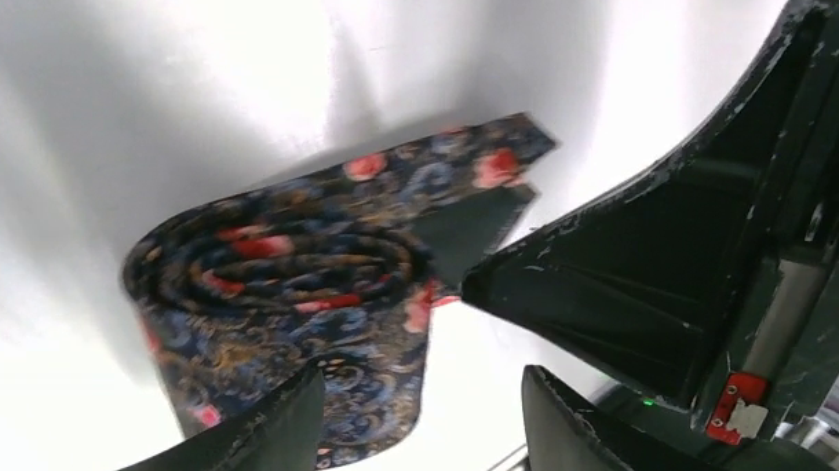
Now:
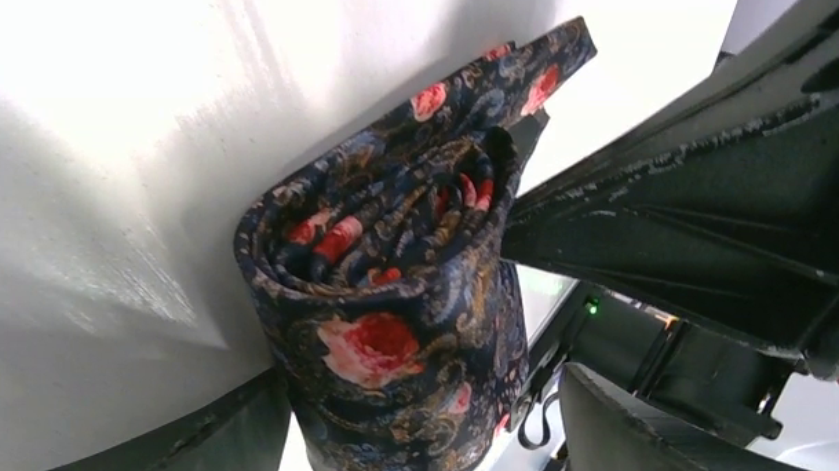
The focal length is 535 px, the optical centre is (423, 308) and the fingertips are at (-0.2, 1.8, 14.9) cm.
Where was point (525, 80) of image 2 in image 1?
[469, 157]
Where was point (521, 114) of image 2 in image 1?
[479, 186]
